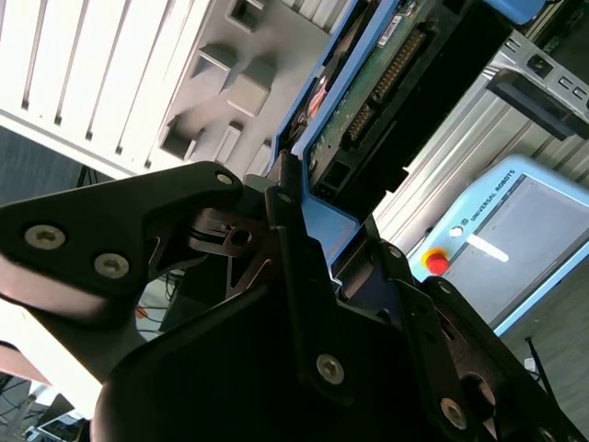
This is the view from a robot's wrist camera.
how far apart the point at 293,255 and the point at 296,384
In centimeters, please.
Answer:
3.1 centimetres
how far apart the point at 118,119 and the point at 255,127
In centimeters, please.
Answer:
17.4 centimetres
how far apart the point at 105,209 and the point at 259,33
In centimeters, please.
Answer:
37.9 centimetres
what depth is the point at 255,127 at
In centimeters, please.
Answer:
45.0 centimetres
